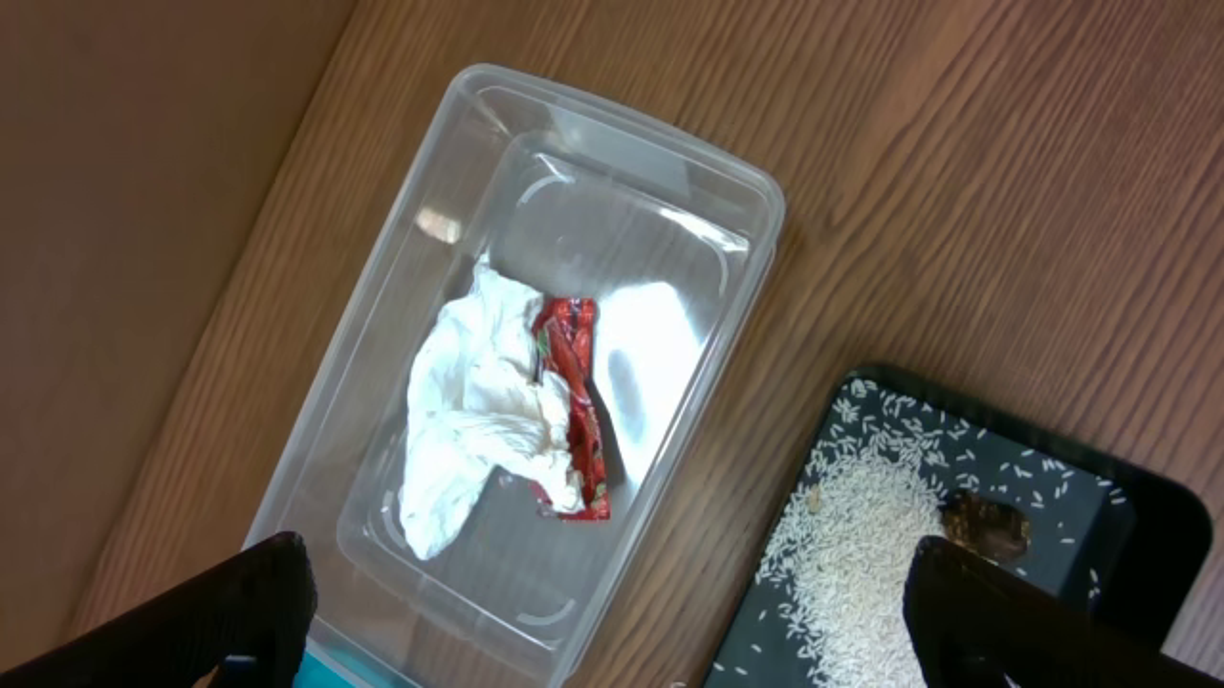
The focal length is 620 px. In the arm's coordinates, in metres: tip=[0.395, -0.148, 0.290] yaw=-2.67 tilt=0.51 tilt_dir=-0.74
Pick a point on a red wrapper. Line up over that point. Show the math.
Red wrapper: at (563, 327)
Where the gripper would land: (701, 419)
Gap right in the picture ≈ -0.085 m
Gap up in the picture ≈ 0.057 m
Picture right, in the arm's axes = (cos(yaw), sin(yaw)) = (cos(-2.67), sin(-2.67)) = (-0.891, -0.454)
Picture up, in the arm's axes = (-sin(yaw), cos(yaw)) = (0.454, -0.891)
Move = gap right · picture right + gap up · picture up = -0.085 · (-0.891, -0.454) + 0.057 · (0.454, -0.891) = (0.102, -0.012) m
Target = tip + move = (0.395, -0.148) + (0.102, -0.012) = (0.497, -0.160) m
Distance to move = √(0.102² + (-0.012)²) = 0.103 m
Lined up to begin with (within 0.02 m)? 0.103 ≥ 0.02, so no
